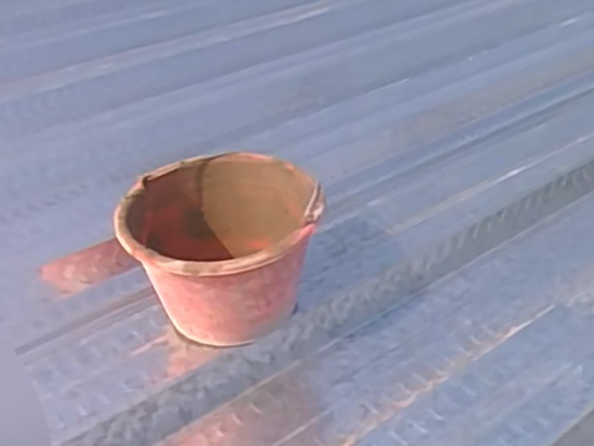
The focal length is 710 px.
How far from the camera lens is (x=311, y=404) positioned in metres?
0.828

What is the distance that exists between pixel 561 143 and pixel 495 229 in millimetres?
287

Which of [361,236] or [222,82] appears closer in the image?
[361,236]

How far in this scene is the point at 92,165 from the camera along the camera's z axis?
4.186ft

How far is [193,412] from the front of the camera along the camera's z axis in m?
0.813

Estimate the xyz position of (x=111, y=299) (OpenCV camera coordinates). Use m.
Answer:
(-0.262, 0.108, 1.006)

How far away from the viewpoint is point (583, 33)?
1.717 meters

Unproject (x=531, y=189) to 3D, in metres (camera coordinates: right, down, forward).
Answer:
(0.369, -0.052, 1.113)

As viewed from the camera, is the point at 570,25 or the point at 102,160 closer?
the point at 102,160

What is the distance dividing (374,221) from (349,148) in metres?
0.256

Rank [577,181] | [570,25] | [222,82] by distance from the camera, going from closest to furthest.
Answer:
[577,181], [222,82], [570,25]

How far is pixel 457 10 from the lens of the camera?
188.5 cm

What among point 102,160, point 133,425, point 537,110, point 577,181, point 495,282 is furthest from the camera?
point 537,110

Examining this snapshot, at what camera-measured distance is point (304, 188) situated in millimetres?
884

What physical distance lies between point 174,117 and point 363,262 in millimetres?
586

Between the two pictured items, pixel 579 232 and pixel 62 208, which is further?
pixel 62 208

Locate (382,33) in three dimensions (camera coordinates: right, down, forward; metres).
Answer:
(0.212, -0.468, 1.749)

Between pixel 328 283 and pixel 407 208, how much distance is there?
219 mm

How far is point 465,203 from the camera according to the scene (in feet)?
3.564

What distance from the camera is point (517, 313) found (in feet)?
3.071

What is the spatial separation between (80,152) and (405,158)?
588 mm

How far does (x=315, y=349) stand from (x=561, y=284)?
0.360 m

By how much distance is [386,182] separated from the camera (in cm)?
124.8
